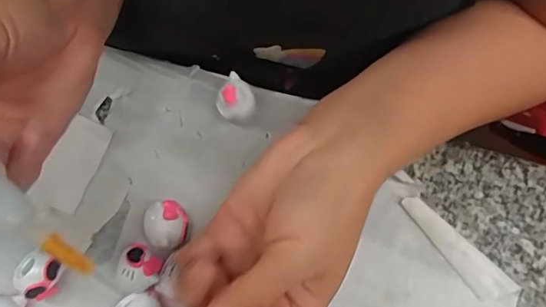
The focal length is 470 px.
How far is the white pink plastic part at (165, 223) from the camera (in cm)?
25.0
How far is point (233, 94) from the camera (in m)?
0.259
